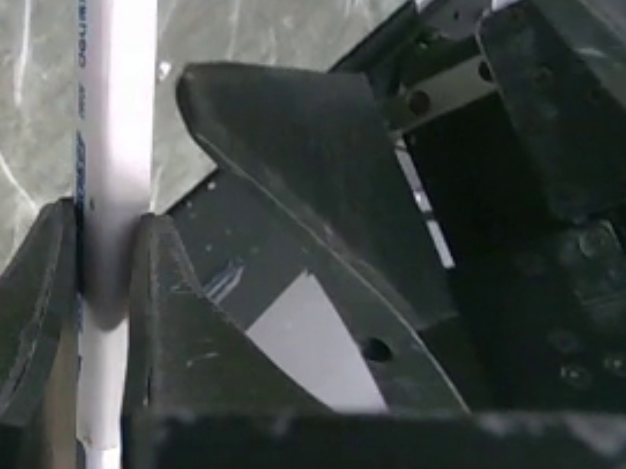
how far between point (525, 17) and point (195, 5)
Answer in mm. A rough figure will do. 222 mm.
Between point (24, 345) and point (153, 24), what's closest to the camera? Point (24, 345).
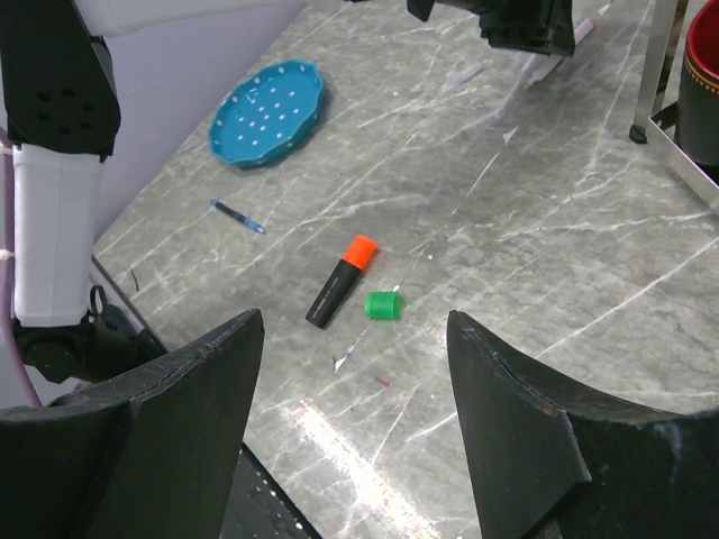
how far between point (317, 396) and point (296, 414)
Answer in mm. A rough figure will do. 27 mm.
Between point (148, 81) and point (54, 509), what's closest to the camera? Point (54, 509).
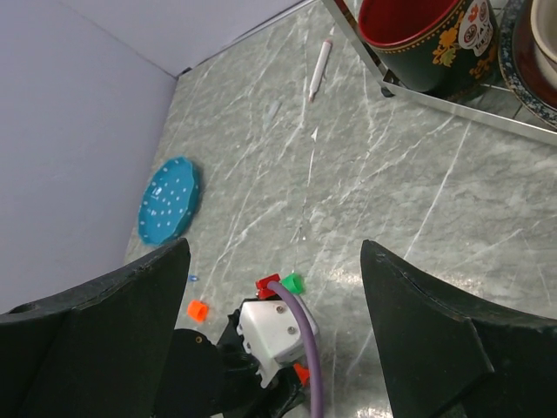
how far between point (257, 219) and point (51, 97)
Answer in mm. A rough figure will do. 555 mm.
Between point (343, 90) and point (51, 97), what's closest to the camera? Point (343, 90).
